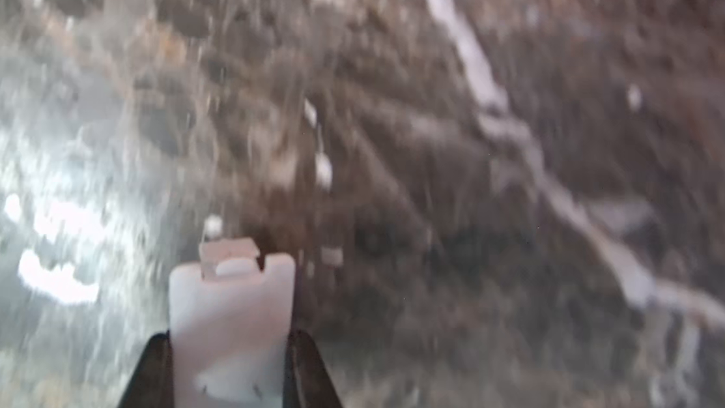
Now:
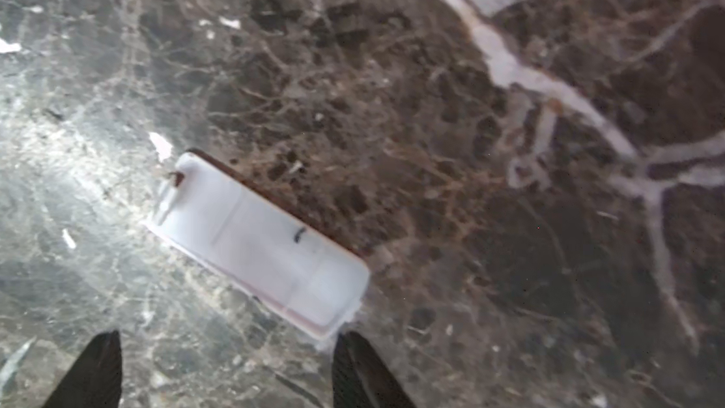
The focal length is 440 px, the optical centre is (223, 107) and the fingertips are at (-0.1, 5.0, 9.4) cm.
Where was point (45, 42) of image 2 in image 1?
[127, 281]
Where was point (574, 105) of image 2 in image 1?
[719, 318]
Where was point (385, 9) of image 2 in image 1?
[504, 232]
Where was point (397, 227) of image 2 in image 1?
out of view
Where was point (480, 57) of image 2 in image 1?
[611, 273]
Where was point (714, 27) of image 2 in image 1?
out of view
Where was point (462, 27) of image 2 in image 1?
[589, 246]
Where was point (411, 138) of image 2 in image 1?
[541, 360]
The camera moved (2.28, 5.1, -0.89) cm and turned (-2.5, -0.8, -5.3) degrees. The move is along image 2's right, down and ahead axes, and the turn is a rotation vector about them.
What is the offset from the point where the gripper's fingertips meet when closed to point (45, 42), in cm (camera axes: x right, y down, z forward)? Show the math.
In image 1: (127, 281)
Lens distortion: small
Corrected for the turn = (127, 281) rotated by (2.5, 0.8, 5.3) degrees = (120, 250)
Parallax in y = 250 - 42 = 208 px
Pixels from centre = 250 - 107 = 143 px
Depth = (focal length · move down - pixels from centre · move ahead) / parallax = (440 · 5.1 - 143 · (-0.89)) / 208 = (2244 - (-127.27)) / 208 = 2371.27 / 208 = 11.4 cm
Right of the camera = (x - centre x) · depth / focal length = (45 - 223) · 11.4 / 440 = -4.6 cm
Down from the camera = (y - centre y) · depth / focal length = (42 - 107) · 11.4 / 440 = -1.7 cm
Offset = (right, down, depth) - fingertips = (-4.6, -1.7, 11.4) - (-0.1, 5.0, 9.4) = (-4.5, -6.7, 2.0) cm
Would closing now pinch that exact spot? no
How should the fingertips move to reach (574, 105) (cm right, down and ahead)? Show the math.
In image 1: (719, 318)
Lens distortion: small
Corrected for the turn = (719, 318) rotated by (2.5, 0.8, 5.3) degrees = (701, 342)
Parallax in y = 342 - 105 = 237 px
Pixels from centre = 342 - 107 = 235 px
Depth = (focal length · move down - pixels from centre · move ahead) / parallax = (440 · 5.1 - 235 · (-0.89)) / 237 = (2244 - (-209.15)) / 237 = 2453.15 / 237 = 10.4 cm
Right of the camera = (x - centre x) · depth / focal length = (574 - 223) · 10.4 / 440 = 8.3 cm
Down from the camera = (y - centre y) · depth / focal length = (105 - 107) · 10.4 / 440 = 0.0 cm
Offset = (right, down, depth) - fingertips = (8.3, 0.0, 10.4) - (-0.1, 5.0, 9.4) = (8.4, -5.0, 1.0) cm
Would closing now pinch that exact spot? no
